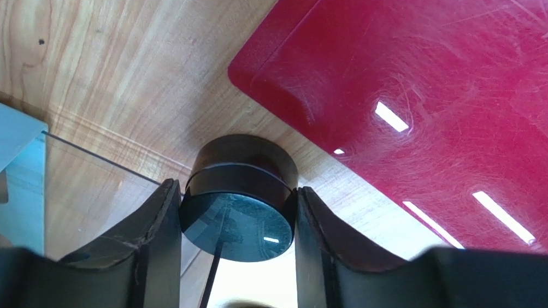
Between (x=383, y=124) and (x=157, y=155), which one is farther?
(x=157, y=155)

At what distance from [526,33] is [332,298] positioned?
92 millimetres

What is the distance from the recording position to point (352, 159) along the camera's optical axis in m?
0.144

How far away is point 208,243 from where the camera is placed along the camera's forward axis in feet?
0.453

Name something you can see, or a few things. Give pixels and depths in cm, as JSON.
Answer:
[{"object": "small black jar", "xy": [240, 231], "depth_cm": 13.2}]

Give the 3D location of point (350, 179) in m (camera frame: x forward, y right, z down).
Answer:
(0.153, 0.032, 0.011)

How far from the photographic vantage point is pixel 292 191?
0.136 m

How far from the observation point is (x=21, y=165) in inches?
6.80

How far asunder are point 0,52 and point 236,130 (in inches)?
3.99

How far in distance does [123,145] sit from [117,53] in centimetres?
4.8

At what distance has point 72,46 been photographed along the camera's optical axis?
0.415ft

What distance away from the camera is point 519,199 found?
0.145 metres

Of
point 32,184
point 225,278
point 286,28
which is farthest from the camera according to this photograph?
point 225,278

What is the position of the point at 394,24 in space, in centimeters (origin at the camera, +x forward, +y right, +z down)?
(10.7, 3.6, -3.8)

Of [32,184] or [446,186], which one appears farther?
[32,184]

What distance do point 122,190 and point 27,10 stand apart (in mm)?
95

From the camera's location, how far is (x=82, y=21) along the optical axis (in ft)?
0.392

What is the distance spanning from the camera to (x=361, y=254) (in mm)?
77
